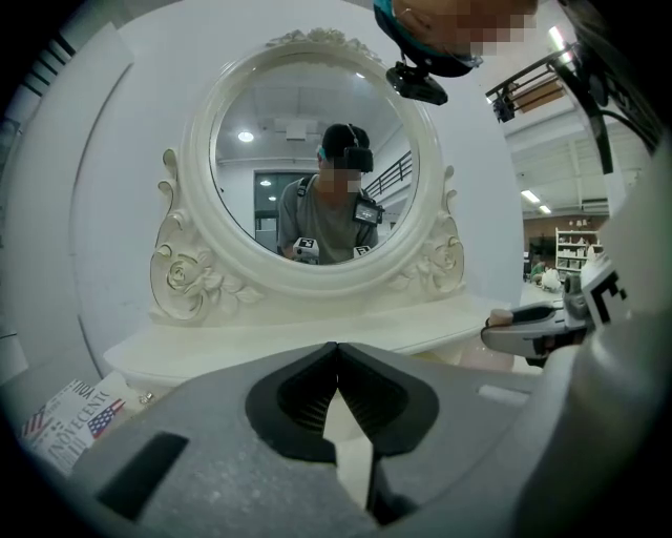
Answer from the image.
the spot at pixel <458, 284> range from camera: 332 millimeters
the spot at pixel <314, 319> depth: 266 millimeters
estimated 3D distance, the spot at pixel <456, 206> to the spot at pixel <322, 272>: 377 millimeters
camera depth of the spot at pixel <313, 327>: 245 millimeters
